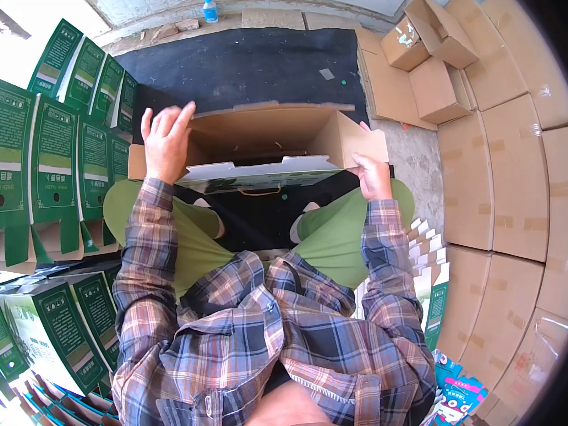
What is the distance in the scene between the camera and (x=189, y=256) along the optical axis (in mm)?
399

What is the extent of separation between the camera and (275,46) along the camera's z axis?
0.73 m

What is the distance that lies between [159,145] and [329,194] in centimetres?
61.2

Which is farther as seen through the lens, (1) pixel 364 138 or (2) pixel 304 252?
(2) pixel 304 252

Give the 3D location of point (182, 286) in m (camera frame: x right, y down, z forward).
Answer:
(-0.204, 0.153, 0.391)

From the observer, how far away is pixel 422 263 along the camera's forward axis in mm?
780

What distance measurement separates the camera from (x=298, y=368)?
0.16 meters

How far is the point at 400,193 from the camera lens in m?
0.42

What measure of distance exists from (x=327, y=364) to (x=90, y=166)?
1.925 feet

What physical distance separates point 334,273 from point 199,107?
766 millimetres

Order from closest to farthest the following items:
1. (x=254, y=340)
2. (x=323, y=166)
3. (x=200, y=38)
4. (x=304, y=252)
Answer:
(x=254, y=340) → (x=323, y=166) → (x=304, y=252) → (x=200, y=38)

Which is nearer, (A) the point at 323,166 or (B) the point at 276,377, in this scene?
(B) the point at 276,377

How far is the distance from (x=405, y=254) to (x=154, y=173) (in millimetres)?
453

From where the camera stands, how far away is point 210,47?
2.290 ft

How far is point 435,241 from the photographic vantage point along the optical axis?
0.81 metres

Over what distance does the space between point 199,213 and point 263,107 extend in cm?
34.6

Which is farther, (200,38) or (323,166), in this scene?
(200,38)

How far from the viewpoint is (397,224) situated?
35.3 cm

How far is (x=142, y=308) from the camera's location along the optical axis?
24.0cm

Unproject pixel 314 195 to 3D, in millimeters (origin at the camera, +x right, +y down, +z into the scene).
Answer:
(109, -63, 775)

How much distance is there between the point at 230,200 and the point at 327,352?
0.62 metres

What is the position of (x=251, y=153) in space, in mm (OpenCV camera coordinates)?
(-105, -198, 702)

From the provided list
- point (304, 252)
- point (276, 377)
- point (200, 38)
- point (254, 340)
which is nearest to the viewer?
point (276, 377)
